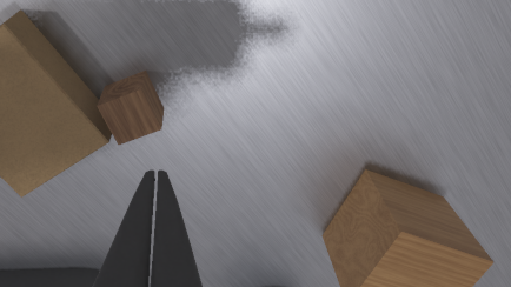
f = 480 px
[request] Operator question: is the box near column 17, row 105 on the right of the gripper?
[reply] No
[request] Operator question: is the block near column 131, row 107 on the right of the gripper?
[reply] No
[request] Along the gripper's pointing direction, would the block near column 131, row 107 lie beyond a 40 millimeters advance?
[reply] Yes
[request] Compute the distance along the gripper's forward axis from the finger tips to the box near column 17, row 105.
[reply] Counting only the direction the gripper points, the box near column 17, row 105 is ahead of the jaw tips by 77 millimeters.
